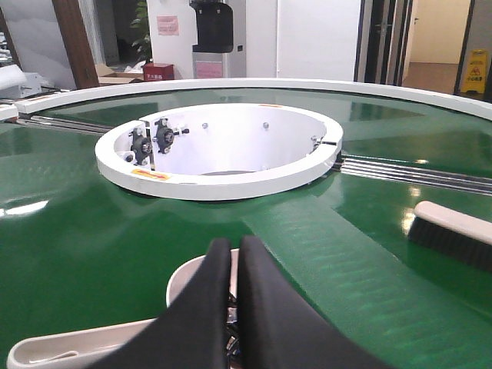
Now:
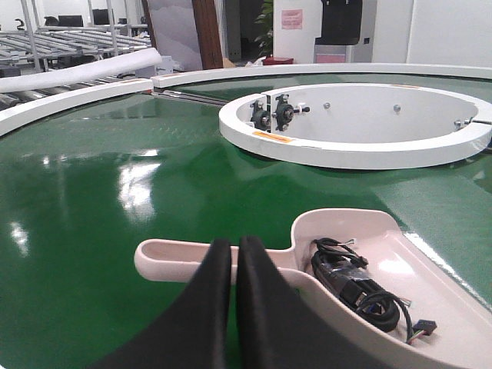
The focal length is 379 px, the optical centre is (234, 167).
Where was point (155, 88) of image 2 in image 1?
[21, 114]
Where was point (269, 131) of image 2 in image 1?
[151, 157]
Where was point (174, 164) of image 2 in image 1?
[50, 214]
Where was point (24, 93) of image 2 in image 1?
out of view
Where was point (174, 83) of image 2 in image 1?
[42, 107]
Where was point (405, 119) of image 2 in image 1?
[273, 135]
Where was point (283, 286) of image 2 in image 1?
on the gripper
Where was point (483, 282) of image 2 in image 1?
[328, 300]
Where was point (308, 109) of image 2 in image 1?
[188, 131]
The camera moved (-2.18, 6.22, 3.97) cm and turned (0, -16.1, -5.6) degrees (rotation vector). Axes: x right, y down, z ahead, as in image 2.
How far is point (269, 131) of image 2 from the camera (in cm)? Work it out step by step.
Same point in image 1: (151, 157)
Lens distortion: small
Without the rotation = (151, 157) rotated by (0, 16.1, 5.6) degrees = (260, 154)
Disparity in y = 154 - 131 = 23 px
Pixels from centre = 154 - 167 = -13 px
Depth = (focal length * move down - pixels from centre * move ahead) / disparity = (379 * 6.22 - (-13) * 3.97) / 23 = (2357.38 - (-51.61)) / 23 = 2408.99 / 23 = 104.7 cm
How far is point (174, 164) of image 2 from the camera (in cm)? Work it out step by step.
Same point in image 1: (50, 214)
Lens distortion: small
Without the rotation = (50, 214) rotated by (0, 16.1, 5.6) degrees = (165, 198)
Disparity in y = 198 - 164 = 34 px
Pixels from centre = 198 - 167 = 31 px
Depth = (focal length * move down - pixels from centre * move ahead) / disparity = (379 * 6.22 - 31 * 3.97) / 34 = (2357.38 - 123.07) / 34 = 2234.31 / 34 = 65.7 cm
